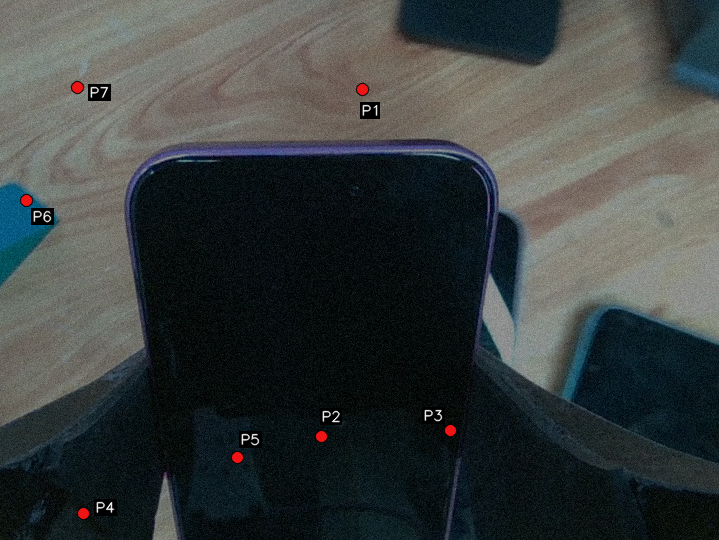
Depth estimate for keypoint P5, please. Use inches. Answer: 4.9 inches
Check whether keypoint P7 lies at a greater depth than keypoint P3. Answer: Yes
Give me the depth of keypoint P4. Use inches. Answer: 3.2 inches
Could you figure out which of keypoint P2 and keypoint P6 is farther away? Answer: Keypoint P6
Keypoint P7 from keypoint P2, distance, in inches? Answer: 7.5 inches
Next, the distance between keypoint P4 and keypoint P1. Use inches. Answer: 8.0 inches
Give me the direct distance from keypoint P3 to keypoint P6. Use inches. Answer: 7.6 inches
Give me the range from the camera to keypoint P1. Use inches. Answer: 9.5 inches
